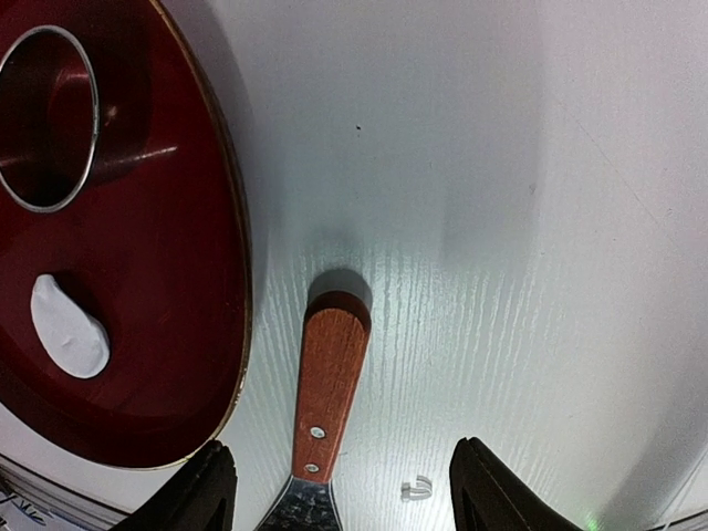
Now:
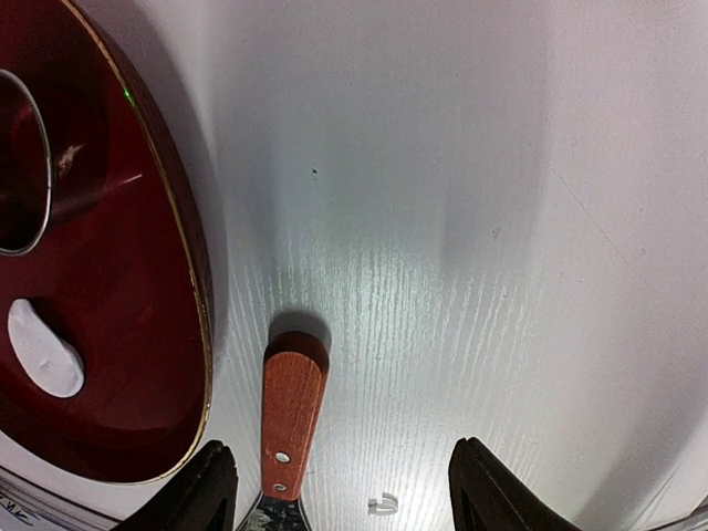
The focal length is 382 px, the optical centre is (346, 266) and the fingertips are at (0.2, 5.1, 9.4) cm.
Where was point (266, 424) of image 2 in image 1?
[303, 393]
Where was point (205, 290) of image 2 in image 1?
[249, 243]
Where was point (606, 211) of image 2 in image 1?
[632, 168]
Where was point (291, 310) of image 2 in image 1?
[332, 269]
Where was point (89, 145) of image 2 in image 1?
[130, 108]
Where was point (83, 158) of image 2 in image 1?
[125, 119]
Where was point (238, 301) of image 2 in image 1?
[277, 266]
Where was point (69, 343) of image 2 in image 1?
[96, 319]
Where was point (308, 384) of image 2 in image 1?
[350, 345]
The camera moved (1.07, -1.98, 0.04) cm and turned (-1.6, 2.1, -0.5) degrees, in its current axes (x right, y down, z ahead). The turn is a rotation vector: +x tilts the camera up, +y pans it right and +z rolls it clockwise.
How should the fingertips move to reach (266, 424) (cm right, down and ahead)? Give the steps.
Same point in image 1: (303, 393)
Lens distortion: too large to triangulate
Depth by eye ~ 15.6 cm
Right of the camera ~ -3.5 cm
Down from the camera ~ 6.9 cm
From the fingertips = (right, down, depth) - fingertips = (-3.5, 6.9, 15.6) - (0.2, 5.1, 9.4) = (-3.7, 1.8, 6.2) cm
If I closed now, would that point be between the fingertips? no
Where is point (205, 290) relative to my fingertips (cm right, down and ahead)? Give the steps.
Same point in image 1: (249, 243)
Lens distortion: small
Corrected for the turn = (249, 243) rotated by (1.6, -2.1, 0.5) degrees = (234, 231)
Disparity in y = 231 - 290 = -59 px
Pixels from centre = 231 - 266 = -35 px
Depth = (focal length * move down - pixels from centre * move ahead) / disparity = (382 * (-1.98) - (-35) * 0.04) / (-59) = (-756.36 - (-1.4)) / (-59) = -754.96 / (-59) = 12.8 cm
Right of the camera ~ -5.0 cm
Down from the camera ~ 0.8 cm
From the fingertips = (right, down, depth) - fingertips = (-5.0, 0.8, 12.8) - (0.2, 5.1, 9.4) = (-5.2, -4.3, 3.4) cm
If I closed now, would that point be between the fingertips? no
